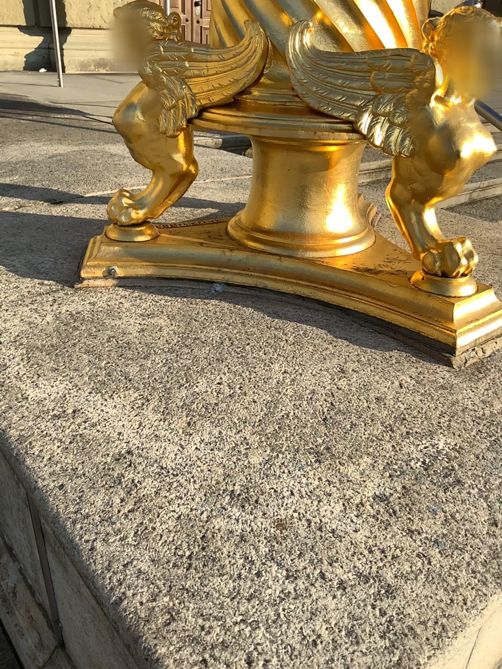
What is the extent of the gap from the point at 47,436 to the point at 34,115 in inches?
103

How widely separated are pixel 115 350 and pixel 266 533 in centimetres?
43

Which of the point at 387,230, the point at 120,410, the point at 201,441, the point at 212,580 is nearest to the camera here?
the point at 212,580

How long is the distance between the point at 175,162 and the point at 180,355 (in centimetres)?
42

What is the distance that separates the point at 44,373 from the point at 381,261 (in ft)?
2.07

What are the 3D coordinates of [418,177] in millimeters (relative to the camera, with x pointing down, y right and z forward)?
(-240, 271, 895)

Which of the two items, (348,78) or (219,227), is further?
(219,227)

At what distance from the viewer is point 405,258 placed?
1057mm

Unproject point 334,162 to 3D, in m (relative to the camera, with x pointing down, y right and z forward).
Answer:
(-0.31, 0.16, 1.05)

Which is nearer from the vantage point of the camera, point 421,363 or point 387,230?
point 421,363

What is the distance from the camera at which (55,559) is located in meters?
1.25

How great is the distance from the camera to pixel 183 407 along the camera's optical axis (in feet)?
2.46

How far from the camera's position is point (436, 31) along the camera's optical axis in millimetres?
817

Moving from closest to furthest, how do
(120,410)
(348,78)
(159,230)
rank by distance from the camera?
(120,410), (348,78), (159,230)

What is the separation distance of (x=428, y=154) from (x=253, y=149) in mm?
388

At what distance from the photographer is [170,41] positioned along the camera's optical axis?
3.19 feet

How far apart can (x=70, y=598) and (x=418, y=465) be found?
91 cm

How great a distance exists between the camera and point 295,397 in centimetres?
78

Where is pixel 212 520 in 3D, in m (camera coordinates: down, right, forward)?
(0.20, -0.04, 0.58)

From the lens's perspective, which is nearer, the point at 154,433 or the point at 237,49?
the point at 154,433

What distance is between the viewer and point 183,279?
111 centimetres

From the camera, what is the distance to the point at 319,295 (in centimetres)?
103

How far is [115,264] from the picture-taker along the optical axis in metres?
1.11
